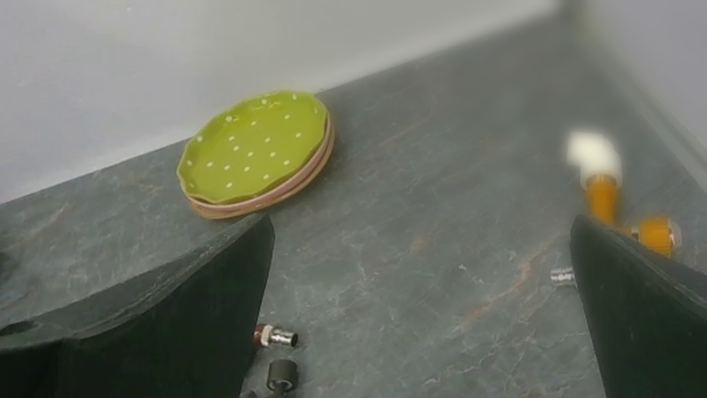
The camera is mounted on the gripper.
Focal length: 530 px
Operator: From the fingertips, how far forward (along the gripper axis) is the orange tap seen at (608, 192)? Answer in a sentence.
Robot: Measured along the approach axis, the fingertips are short of the orange tap seen at (608, 192) by 0.197 m.
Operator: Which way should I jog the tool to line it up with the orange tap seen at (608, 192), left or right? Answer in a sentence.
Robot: To grasp the orange tap seen at (608, 192), the jaws have to slide right.
